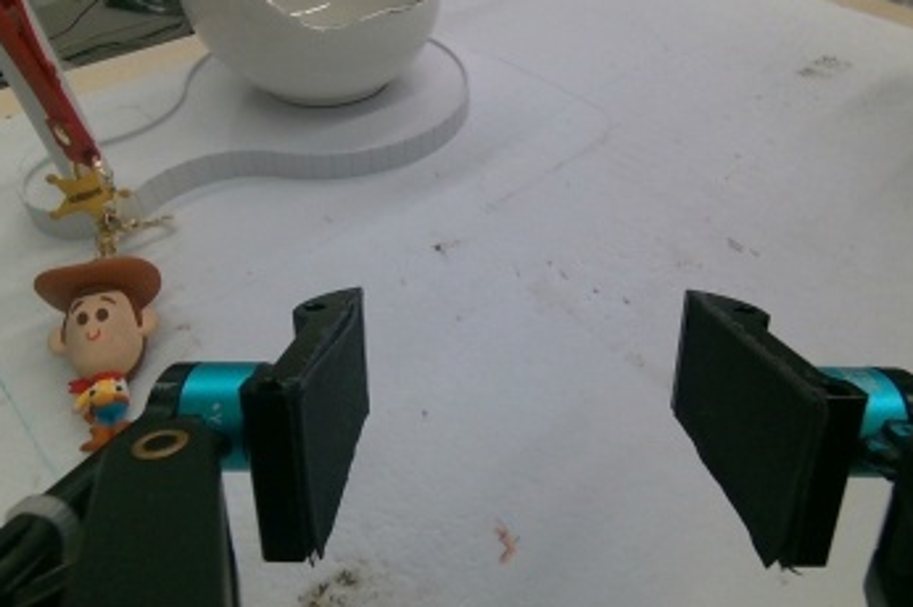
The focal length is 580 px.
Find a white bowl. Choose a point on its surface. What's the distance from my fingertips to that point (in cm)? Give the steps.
Where the fingertips would meet: at (516, 341), depth ≈ 11.4 cm
White bowl: at (317, 43), depth ≈ 27.1 cm
Ahead = object depth - fingertip depth = 27.1 - 11.4 = 15.7 cm
Right of the fingertips ≈ -8.1 cm
Down from the fingertips ≈ -13.1 cm
Straight-line distance = sqrt(ahead^2 + right^2 + down^2) = sqrt(15.7^2 + (-8.1)^2 + (-13.1)^2) = 22.0 cm
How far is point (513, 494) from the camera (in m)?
0.19
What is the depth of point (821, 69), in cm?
42.3
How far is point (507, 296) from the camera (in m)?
0.25
